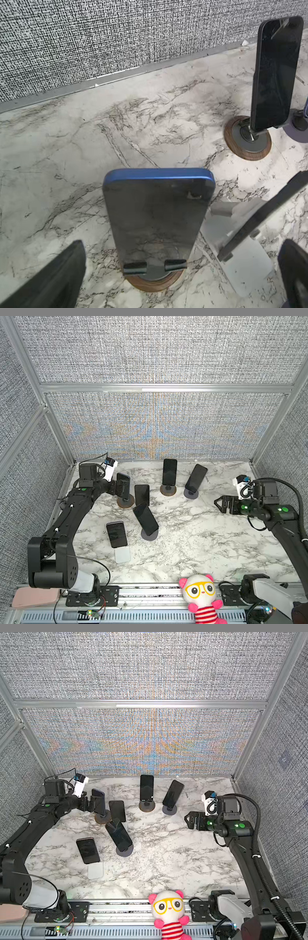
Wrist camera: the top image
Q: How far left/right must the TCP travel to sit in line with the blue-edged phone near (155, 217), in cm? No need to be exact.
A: 2 centimeters to the left.
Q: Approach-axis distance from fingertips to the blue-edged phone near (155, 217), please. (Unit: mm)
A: 45 millimeters.
